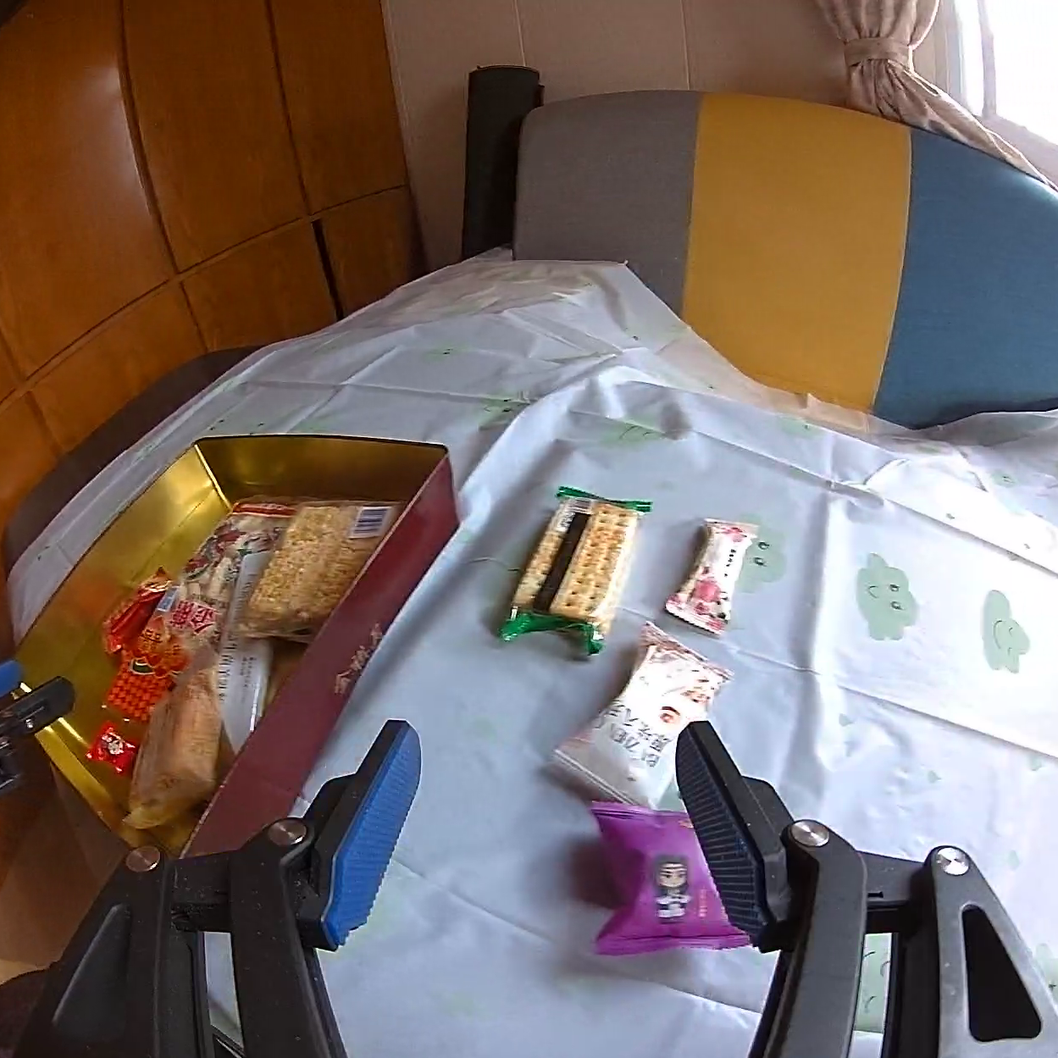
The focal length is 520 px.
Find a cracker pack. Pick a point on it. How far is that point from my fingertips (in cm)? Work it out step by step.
Where the fingertips would meet: pixel (550, 733), depth ≈ 12.9 cm
Cracker pack: pixel (580, 567), depth ≈ 27.3 cm
Forward = object depth − fingertip depth = 27.3 − 12.9 = 14.4 cm
Right of the fingertips ≈ 1.7 cm
Down from the fingertips ≈ -4.9 cm
Distance = √(forward² + right² + down²) = √(14.4² + 1.7² + (-4.9)²) = 15.3 cm
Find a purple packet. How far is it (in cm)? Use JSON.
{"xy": [661, 880], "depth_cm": 15.9}
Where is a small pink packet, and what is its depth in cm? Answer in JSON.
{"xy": [716, 575], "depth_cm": 27.0}
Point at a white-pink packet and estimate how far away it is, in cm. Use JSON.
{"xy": [639, 719], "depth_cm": 21.7}
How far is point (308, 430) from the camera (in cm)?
44.8
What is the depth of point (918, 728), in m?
0.214
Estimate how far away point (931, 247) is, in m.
0.518
